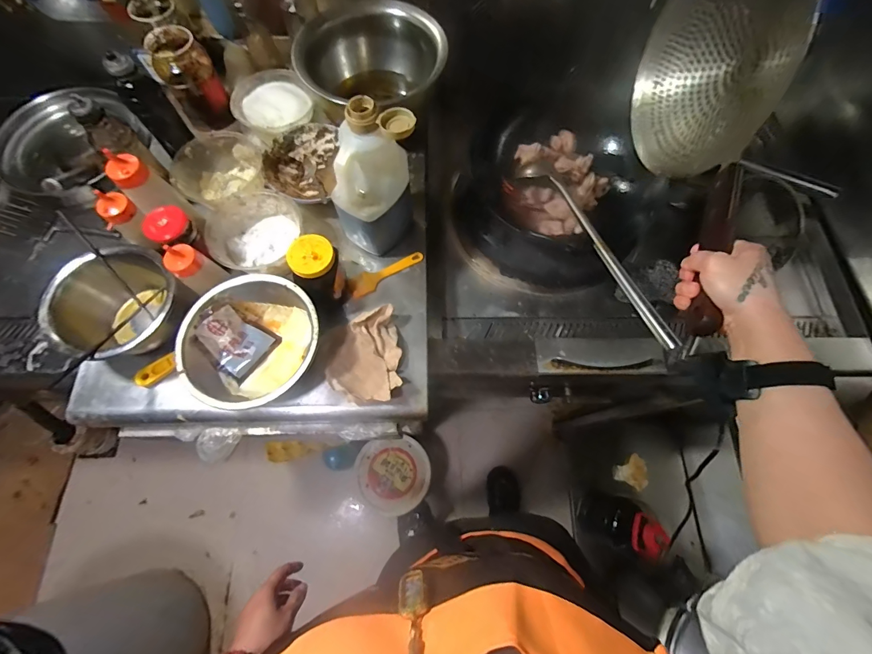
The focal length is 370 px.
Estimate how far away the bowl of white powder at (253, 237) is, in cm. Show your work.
Opposite edges: (204, 232), (302, 232)
Physical span ≈ 18.2 cm
Span in pixels = 302 - 204 = 98 px
Depth = focal length * physical span / span in pixels = 370 * 18.2 / 98 = 68.7 cm
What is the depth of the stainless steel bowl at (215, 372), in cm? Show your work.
Opposite edges: (175, 342), (318, 341)
Physical span ≈ 24.1 cm
Span in pixels = sqrt((318 - 175)^2 + (342 - 341)^2) = 143 px
Depth = focal length * physical span / span in pixels = 370 * 24.1 / 143 = 62.4 cm
